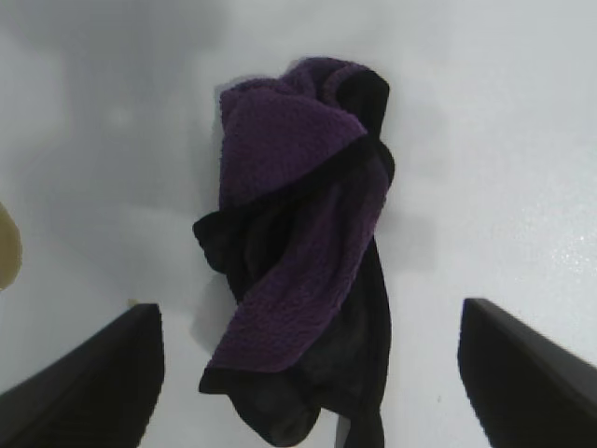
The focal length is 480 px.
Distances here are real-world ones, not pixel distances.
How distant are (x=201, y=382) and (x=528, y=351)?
0.365 ft

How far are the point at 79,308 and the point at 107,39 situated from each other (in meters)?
0.11

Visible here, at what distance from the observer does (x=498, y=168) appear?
0.17m

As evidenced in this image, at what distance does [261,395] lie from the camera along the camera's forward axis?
0.17m

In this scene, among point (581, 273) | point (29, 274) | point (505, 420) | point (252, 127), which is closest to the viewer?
point (505, 420)

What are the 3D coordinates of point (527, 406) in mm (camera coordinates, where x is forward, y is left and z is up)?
(90, -42, -36)

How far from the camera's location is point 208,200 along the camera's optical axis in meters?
0.19

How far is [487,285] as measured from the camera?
181 mm

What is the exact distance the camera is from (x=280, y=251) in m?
0.16

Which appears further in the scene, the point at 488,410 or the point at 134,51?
the point at 134,51

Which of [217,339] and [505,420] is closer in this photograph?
[505,420]

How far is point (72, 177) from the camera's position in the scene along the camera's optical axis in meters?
0.19

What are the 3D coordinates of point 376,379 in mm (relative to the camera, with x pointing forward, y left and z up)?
(178, -28, -62)

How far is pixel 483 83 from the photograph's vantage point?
0.17 metres

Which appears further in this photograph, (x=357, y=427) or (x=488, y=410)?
(x=357, y=427)

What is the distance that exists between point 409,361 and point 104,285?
0.13 meters

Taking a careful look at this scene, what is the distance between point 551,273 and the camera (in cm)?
17.8

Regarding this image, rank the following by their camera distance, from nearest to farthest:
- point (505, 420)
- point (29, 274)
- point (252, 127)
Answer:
point (505, 420), point (252, 127), point (29, 274)

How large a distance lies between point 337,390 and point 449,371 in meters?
0.05

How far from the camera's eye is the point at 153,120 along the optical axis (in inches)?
7.37

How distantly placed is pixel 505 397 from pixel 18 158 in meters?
0.19

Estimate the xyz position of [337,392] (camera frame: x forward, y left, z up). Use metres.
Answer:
(0.173, -0.013, -0.065)

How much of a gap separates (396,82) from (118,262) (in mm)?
131
